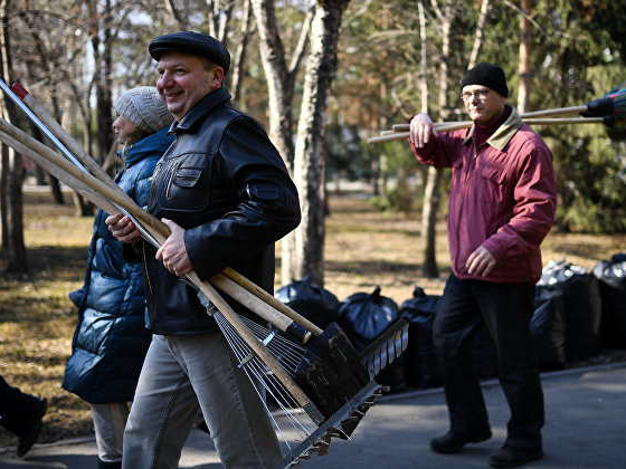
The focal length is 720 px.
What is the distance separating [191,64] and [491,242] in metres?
1.84

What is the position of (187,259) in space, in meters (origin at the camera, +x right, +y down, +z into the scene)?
(-0.40, 0.08, 2.26)

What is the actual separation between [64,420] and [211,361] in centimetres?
249

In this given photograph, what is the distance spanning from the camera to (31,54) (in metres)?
11.8

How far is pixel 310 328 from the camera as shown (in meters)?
2.41

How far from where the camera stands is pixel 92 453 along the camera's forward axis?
3969mm

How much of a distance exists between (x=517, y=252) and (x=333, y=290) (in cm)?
617

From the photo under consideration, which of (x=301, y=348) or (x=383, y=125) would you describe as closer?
(x=301, y=348)

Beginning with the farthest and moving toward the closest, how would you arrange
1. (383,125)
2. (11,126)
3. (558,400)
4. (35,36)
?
(383,125) → (35,36) → (558,400) → (11,126)

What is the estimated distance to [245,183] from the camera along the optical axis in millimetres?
2342

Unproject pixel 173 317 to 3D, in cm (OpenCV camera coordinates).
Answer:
(-47, 28, 244)

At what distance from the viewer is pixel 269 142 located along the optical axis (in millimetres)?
2442

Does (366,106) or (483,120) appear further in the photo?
(366,106)

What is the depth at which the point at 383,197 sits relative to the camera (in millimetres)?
24215

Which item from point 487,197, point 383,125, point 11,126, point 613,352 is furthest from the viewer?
point 383,125

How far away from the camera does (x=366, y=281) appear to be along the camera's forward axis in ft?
34.2

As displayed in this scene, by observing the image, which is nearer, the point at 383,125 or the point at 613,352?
the point at 613,352

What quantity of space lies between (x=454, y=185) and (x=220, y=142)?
1.95 m

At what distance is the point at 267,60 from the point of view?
7067 millimetres

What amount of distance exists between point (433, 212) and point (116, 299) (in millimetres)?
8135

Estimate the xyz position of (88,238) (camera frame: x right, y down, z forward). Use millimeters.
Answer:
(-4696, 82, 14992)

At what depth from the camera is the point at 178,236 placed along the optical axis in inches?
90.7

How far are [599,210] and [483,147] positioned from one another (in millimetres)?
14759
